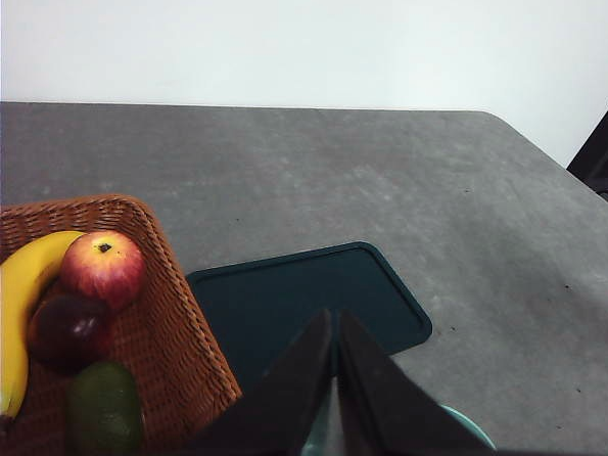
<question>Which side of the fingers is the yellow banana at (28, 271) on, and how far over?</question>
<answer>10.5in to the left</answer>
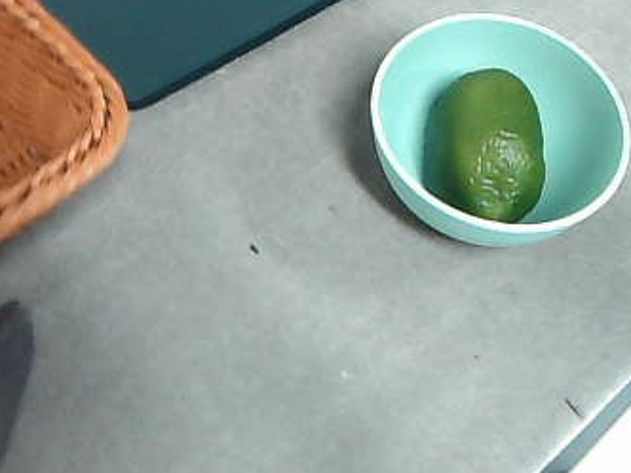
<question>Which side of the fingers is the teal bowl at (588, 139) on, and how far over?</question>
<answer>4.5in to the right</answer>
